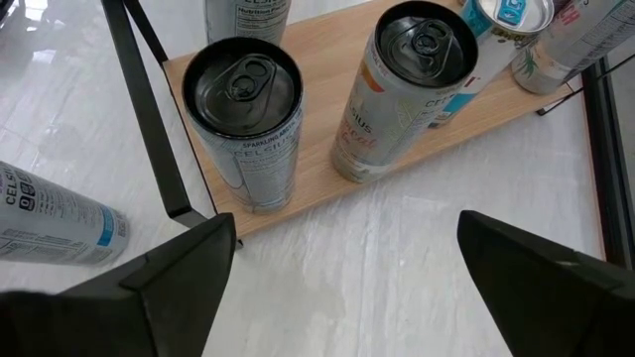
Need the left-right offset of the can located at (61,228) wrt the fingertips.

Roughly 18.3 cm to the left for the can located at (61,228).

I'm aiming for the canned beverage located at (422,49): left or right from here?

I'd say right.

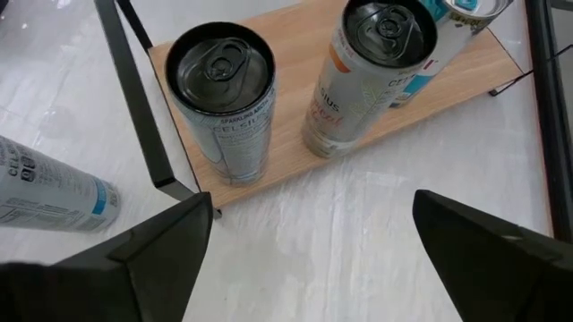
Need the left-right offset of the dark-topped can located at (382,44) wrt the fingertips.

Roughly 4.2 cm to the right for the dark-topped can located at (382,44).

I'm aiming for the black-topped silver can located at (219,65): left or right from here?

I'd say left.

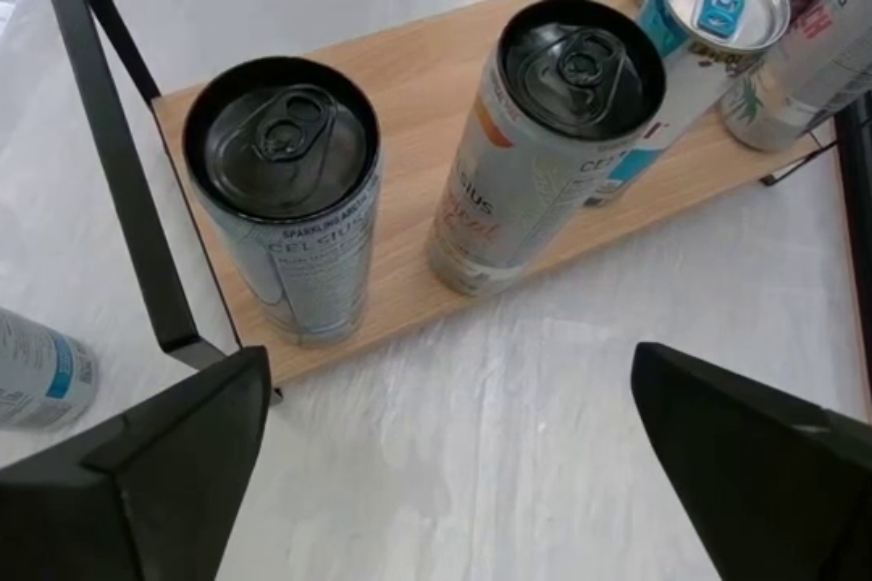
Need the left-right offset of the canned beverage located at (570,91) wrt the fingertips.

Roughly 4.1 cm to the right for the canned beverage located at (570,91).

